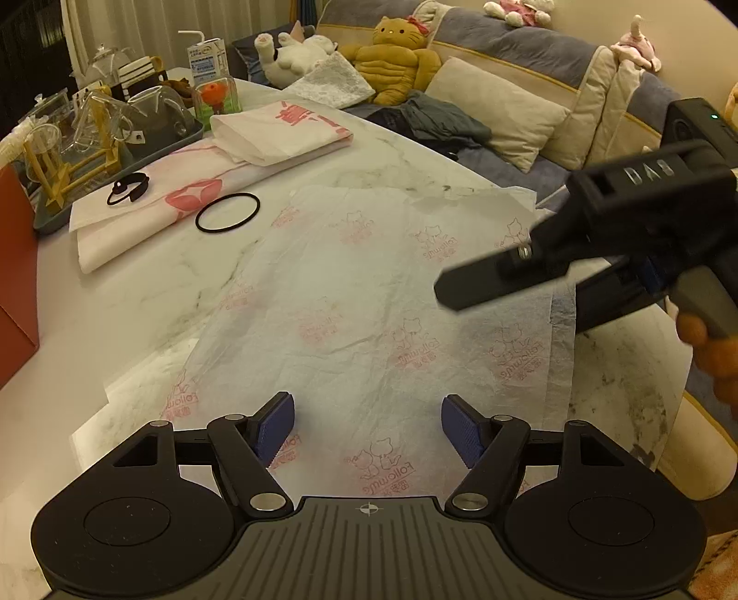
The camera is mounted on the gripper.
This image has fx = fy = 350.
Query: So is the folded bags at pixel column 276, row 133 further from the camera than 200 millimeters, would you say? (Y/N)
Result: Y
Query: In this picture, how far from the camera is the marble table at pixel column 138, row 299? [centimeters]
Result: I'd estimate 20.5 centimeters.
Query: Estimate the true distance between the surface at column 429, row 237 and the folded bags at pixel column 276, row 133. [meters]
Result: It comes to 0.196 meters.
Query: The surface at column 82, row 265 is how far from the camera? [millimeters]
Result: Roughly 203 millimeters.
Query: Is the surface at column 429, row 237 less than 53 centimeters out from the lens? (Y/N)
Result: Y
